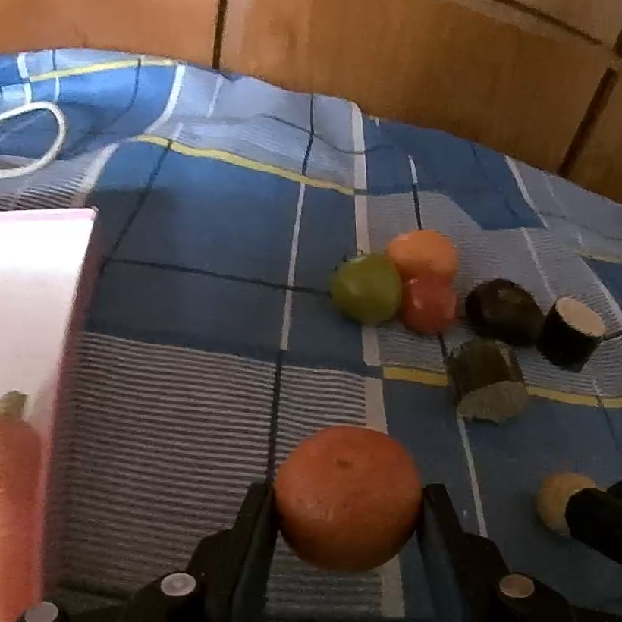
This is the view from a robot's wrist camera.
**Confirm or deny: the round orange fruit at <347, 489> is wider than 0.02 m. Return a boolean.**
true

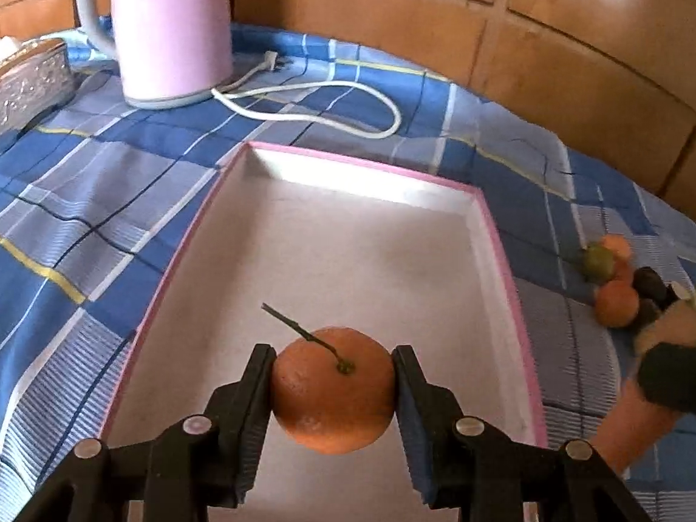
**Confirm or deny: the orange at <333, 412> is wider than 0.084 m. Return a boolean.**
false

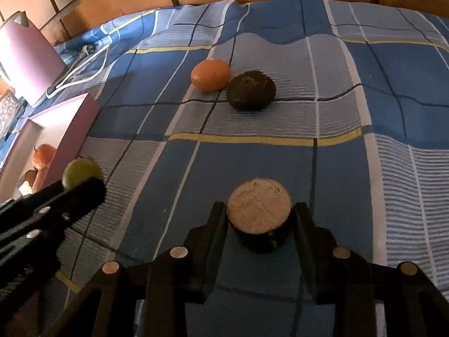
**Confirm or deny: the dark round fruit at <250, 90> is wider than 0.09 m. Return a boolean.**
false

